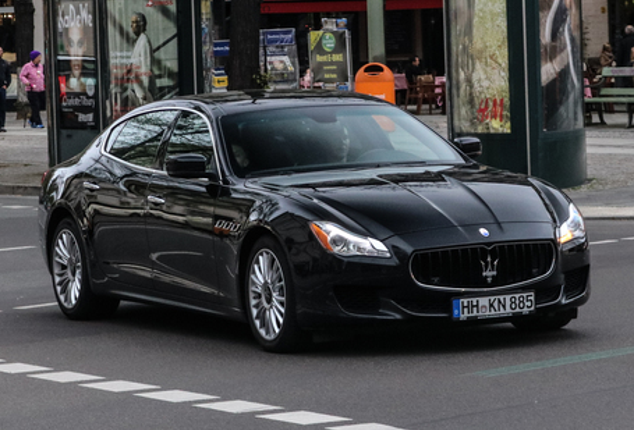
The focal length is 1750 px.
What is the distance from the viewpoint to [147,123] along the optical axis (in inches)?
451

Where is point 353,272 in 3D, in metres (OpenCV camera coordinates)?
(0.19, 0.30, 9.20)

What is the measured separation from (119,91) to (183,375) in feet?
49.0

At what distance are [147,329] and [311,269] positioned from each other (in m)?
2.23

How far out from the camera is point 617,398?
7.88 meters

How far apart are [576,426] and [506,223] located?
7.65ft

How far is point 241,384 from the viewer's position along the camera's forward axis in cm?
872

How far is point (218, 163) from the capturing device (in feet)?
34.1

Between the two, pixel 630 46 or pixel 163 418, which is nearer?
pixel 163 418

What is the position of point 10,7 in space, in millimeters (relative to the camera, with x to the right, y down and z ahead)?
(-8600, -5824, 48974)

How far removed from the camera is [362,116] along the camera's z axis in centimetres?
1078

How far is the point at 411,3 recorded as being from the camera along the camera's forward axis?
47.0 m

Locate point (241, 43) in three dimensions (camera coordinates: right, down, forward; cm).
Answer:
(-108, -245, 2497)

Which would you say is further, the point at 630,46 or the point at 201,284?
the point at 630,46

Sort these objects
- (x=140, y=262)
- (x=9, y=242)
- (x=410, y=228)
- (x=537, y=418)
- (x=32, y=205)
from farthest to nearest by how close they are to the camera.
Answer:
(x=32, y=205), (x=9, y=242), (x=140, y=262), (x=410, y=228), (x=537, y=418)

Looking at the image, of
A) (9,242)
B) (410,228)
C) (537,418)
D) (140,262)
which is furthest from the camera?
(9,242)

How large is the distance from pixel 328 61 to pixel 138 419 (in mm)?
28686

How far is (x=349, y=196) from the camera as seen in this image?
31.0ft

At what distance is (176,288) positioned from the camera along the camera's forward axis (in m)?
10.6

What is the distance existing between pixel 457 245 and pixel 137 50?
1476 centimetres

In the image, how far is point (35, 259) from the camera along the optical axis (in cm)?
1565

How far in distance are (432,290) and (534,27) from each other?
10879 mm

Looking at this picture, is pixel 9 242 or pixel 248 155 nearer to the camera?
pixel 248 155
